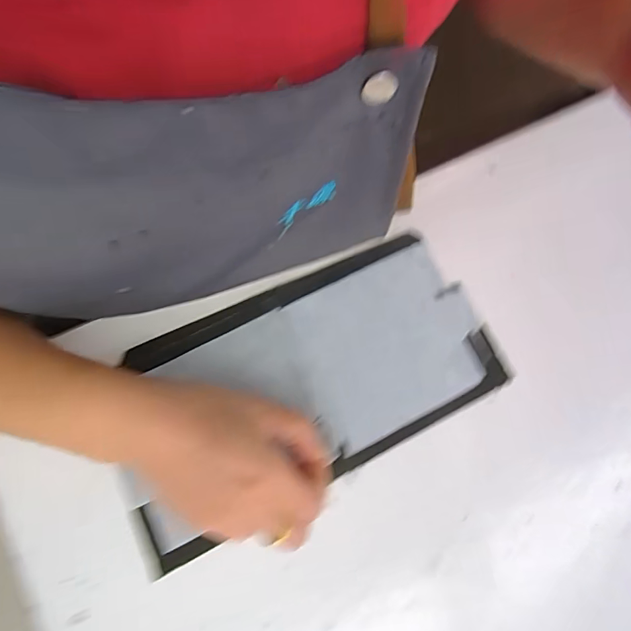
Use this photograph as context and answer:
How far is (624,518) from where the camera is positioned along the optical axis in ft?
0.950

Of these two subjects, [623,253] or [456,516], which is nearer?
[456,516]

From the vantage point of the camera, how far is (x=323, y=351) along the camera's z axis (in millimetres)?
298

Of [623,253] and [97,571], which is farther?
[623,253]

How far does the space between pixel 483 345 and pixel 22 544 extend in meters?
0.318

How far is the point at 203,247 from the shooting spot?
214mm

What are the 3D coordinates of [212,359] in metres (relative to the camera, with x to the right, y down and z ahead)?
(-0.068, 0.029, 0.294)

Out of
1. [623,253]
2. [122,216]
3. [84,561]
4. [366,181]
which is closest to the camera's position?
[122,216]

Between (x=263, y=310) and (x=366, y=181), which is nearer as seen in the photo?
(x=366, y=181)

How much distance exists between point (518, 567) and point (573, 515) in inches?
2.03

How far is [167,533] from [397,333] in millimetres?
191

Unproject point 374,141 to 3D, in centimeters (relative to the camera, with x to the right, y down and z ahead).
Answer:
(2.8, -8.4, 21.5)

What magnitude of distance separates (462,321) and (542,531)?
0.472 ft

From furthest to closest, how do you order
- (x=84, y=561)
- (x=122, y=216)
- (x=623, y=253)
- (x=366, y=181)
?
(x=623, y=253) → (x=84, y=561) → (x=366, y=181) → (x=122, y=216)

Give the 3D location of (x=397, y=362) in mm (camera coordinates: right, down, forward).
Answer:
(56, 32, 303)

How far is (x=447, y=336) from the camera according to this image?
0.309 m

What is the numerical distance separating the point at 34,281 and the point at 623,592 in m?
0.379

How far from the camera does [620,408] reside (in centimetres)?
31.5

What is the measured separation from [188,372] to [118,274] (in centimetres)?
9.0

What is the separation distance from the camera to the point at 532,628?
0.261 m

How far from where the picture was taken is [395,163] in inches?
8.92

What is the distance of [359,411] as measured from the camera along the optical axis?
0.962 feet

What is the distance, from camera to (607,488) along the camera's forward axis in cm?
29.6
